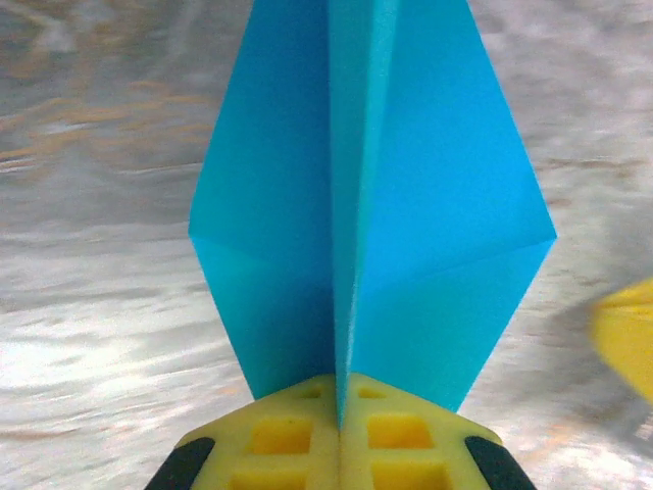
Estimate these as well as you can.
shallower of pixel (17, 334) and the paper plane at pixel (408, 204):
paper plane at pixel (408, 204)
pixel (22, 98)-pixel (508, 342) closer to camera:
pixel (22, 98)
pixel (98, 215) z-depth (inches):
4.4
distance from camera to pixel (181, 33) (inches):
4.4
pixel (554, 204) depth from viewpoint (inches):
6.4
pixel (301, 226) depth estimate (inches):
3.5
pixel (301, 226) ↔ the paper plane at pixel (408, 204) distance (inches):
0.9
straight-line distance pixel (22, 98) to pixel (17, 334) (inches):
2.5
